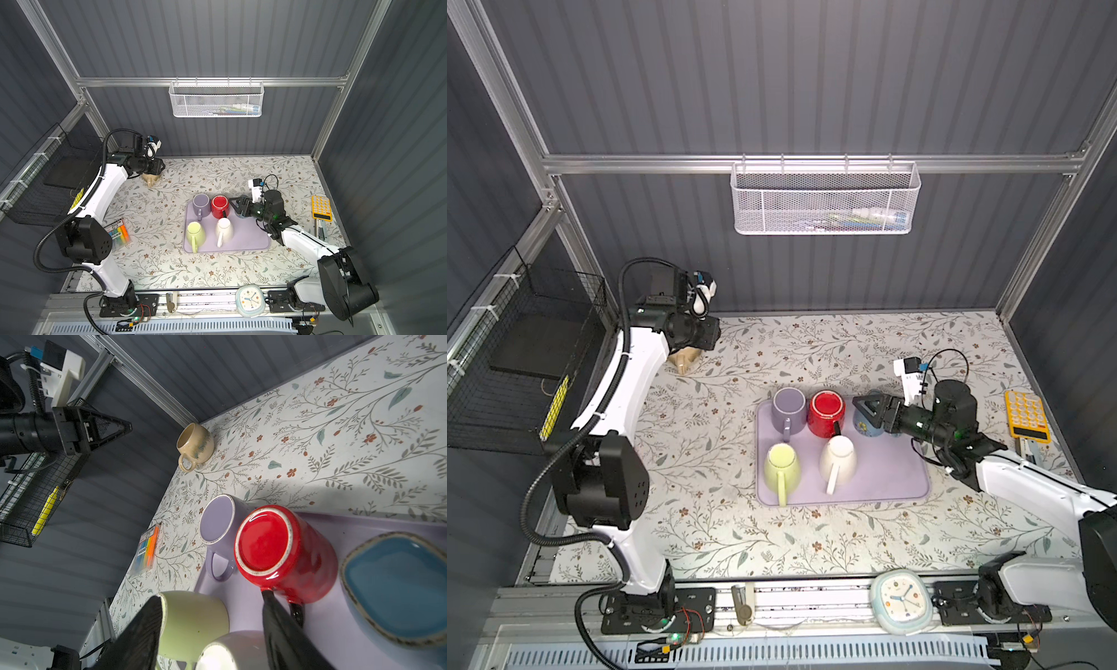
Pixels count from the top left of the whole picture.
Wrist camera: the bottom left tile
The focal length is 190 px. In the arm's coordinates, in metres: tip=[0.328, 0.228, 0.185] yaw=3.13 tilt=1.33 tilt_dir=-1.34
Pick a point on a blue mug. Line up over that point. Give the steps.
Blue mug: pixel (410, 587)
Going straight down, the gripper lands at: (331, 645)
Gap right in the image ≈ 0.077 m
Gap up in the image ≈ 0.006 m
Image right, in the arm's axes = (cos(yaw), sin(yaw)) = (cos(3.13), sin(3.13)) = (-1.000, 0.012)
Image up, in the arm's axes = (-sin(yaw), cos(yaw)) = (-0.012, -1.000)
Move = gap right · image right + gap up · image up = 0.077 · (-1.000, 0.012) + 0.006 · (-0.012, -1.000) = (-0.077, -0.005) m
Target = tip + move = (0.328, 0.228) + (-0.077, -0.005) = (0.251, 0.223) m
Length of the move = √((-0.077)² + (-0.005)²) = 0.077 m
Lined up before moving (within 0.02 m)? 0.077 ≥ 0.02, so no
